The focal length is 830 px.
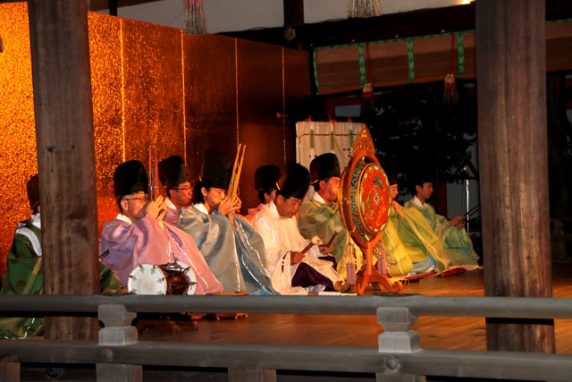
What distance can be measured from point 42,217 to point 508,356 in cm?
265

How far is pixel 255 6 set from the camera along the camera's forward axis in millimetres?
10148

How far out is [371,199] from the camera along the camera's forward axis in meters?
7.56

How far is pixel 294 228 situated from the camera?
8.24m

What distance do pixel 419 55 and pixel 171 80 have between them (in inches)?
128

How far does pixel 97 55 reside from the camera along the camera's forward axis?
25.7 ft

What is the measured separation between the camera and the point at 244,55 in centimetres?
990

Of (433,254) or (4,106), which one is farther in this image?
(433,254)

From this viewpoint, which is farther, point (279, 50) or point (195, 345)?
point (279, 50)

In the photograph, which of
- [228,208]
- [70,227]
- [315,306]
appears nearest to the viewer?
[315,306]

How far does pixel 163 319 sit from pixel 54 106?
1858mm

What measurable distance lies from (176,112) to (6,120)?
1980 mm

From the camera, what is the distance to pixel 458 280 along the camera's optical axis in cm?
903

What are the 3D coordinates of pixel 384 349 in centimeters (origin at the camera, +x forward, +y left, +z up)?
(351, -42, -67)

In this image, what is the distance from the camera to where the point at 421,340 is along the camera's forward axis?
5242 millimetres

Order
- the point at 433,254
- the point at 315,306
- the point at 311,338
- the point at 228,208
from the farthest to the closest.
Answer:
the point at 433,254 → the point at 228,208 → the point at 311,338 → the point at 315,306

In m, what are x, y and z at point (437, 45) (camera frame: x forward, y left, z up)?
(10.09, -1.84, 1.77)

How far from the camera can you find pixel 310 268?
792 cm

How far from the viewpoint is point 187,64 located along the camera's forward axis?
896cm

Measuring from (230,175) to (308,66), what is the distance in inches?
159

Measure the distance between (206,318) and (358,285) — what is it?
168 cm

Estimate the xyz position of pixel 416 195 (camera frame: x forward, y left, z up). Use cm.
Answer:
(1062, -166, -6)

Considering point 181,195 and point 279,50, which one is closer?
point 181,195
